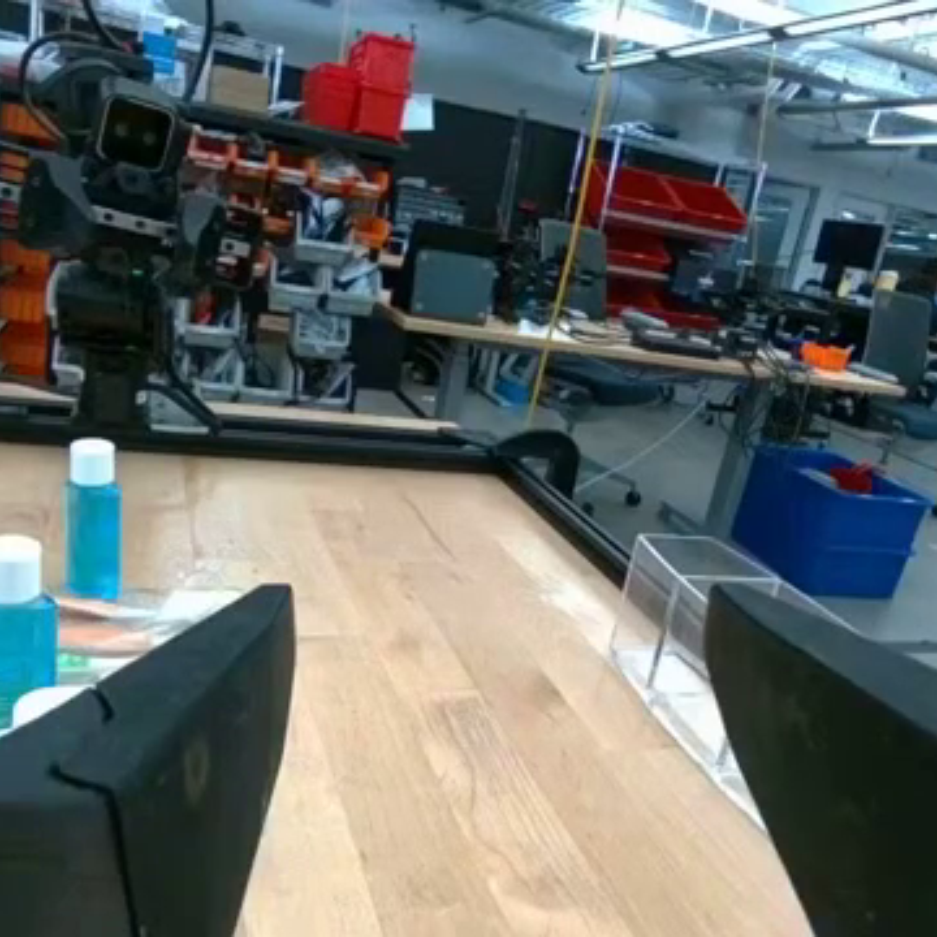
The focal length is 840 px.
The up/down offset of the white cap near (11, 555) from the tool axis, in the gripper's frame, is 8.7 centimeters down.
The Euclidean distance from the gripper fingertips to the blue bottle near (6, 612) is 27.9 centimeters.
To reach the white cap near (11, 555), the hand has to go left.
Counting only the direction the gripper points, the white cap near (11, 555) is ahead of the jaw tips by 19.4 centimeters.
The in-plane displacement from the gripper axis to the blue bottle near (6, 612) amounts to 17.2 centimeters to the left and 11.0 centimeters down.
